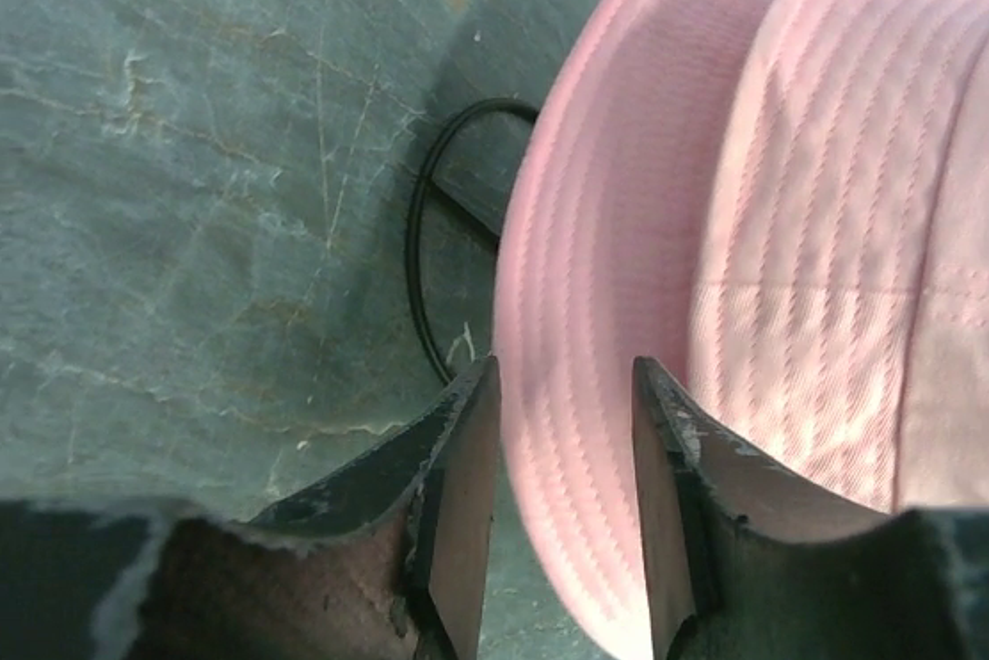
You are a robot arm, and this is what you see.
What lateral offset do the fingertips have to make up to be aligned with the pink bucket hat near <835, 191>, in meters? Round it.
right 0.06

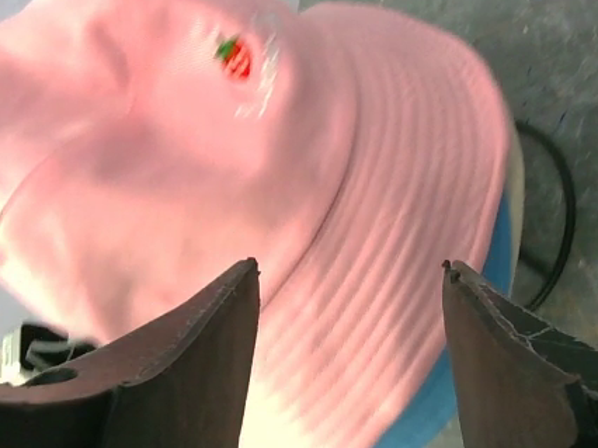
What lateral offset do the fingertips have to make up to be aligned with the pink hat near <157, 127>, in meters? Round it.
left 0.07

